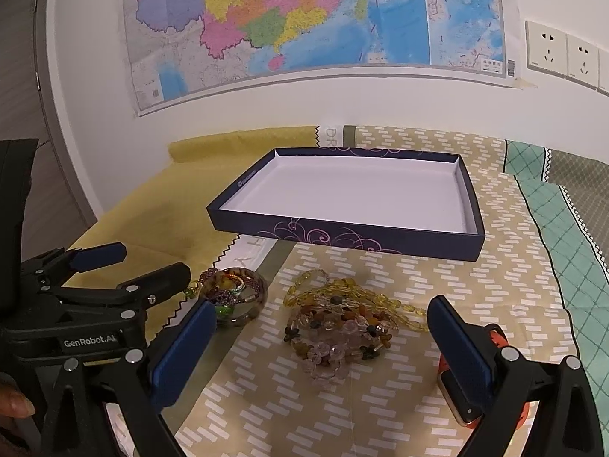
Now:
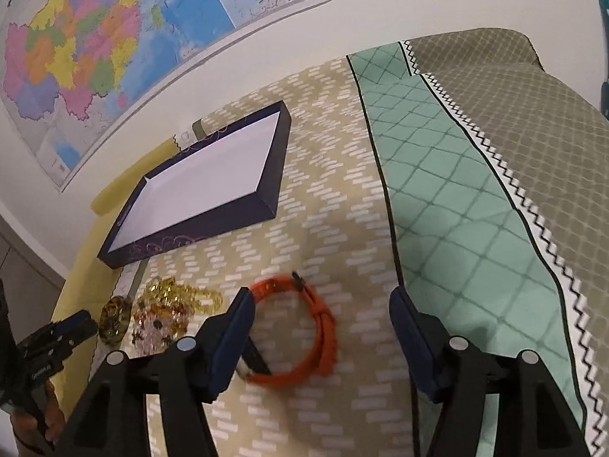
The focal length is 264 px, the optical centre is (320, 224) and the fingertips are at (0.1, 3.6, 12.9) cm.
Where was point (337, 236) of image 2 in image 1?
[533, 294]
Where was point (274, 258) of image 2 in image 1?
[487, 296]
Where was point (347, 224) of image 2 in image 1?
[537, 287]
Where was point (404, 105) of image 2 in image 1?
[551, 207]
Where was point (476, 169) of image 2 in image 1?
[600, 275]
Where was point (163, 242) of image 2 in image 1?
[338, 236]
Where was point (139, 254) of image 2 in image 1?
[285, 233]
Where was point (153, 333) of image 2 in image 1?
[355, 335]
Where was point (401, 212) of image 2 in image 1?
[565, 290]
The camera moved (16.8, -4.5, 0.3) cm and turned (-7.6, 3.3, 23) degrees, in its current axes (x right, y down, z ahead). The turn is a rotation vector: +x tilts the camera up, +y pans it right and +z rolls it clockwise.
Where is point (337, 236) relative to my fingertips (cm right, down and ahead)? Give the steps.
Match in image 1: (533, 294)
Lens distortion: too large to triangulate
Depth ≈ 17.8 cm
Right of the camera = (x - centre x) * depth / focal length = (337 - 320) * 17.8 / 264 = 1.1 cm
Down from the camera = (y - centre y) * depth / focal length = (236 - 224) * 17.8 / 264 = 0.8 cm
From the fingertips = (right, down, depth) - fingertips = (1.1, 0.8, 17.8) - (0.1, 3.6, 12.9) = (1.0, -2.8, 4.9) cm
Between the fingers? no
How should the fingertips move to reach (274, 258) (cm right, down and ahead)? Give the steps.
Match in image 1: (487, 296)
Lens distortion: too large to triangulate
Depth ≈ 18.8 cm
Right of the camera = (x - centre x) * depth / focal length = (274 - 320) * 18.8 / 264 = -3.3 cm
Down from the camera = (y - centre y) * depth / focal length = (258 - 224) * 18.8 / 264 = 2.4 cm
From the fingertips = (right, down, depth) - fingertips = (-3.3, 2.4, 18.8) - (0.1, 3.6, 12.9) = (-3.4, -1.2, 5.9) cm
Between the fingers? no
